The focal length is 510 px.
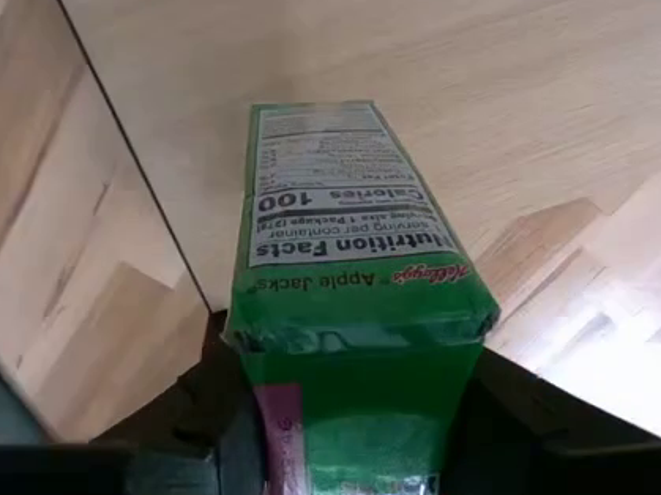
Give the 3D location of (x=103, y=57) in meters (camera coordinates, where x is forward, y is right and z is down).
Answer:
(0.188, -0.086, -0.072)

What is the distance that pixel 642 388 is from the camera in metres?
0.358

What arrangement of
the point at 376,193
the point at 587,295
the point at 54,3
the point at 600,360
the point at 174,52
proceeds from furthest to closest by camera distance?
the point at 600,360 > the point at 587,295 > the point at 54,3 > the point at 174,52 > the point at 376,193

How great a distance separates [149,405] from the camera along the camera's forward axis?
0.213 ft

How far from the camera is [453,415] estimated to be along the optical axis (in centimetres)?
8.1

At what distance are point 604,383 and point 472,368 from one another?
1.077 ft

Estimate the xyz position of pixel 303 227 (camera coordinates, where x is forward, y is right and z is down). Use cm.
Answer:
(8.9, -0.5, -0.3)

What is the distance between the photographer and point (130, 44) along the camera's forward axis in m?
0.187

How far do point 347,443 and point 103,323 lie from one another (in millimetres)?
249

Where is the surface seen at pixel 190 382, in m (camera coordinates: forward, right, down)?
(0.072, -0.020, 0.019)

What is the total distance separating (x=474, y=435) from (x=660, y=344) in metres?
0.331

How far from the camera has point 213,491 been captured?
5.5cm

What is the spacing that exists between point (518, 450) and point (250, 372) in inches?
1.45

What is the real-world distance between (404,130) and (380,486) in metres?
0.157

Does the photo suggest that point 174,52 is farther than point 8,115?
No

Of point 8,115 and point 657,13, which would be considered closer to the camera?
point 657,13

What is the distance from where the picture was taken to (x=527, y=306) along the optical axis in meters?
0.317

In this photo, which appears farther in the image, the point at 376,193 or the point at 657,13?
the point at 657,13

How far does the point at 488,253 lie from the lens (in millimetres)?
298

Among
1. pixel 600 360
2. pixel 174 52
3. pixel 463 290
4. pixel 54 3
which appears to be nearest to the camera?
pixel 463 290

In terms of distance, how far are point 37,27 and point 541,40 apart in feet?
0.706

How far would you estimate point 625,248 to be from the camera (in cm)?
30.7

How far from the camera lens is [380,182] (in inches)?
4.05
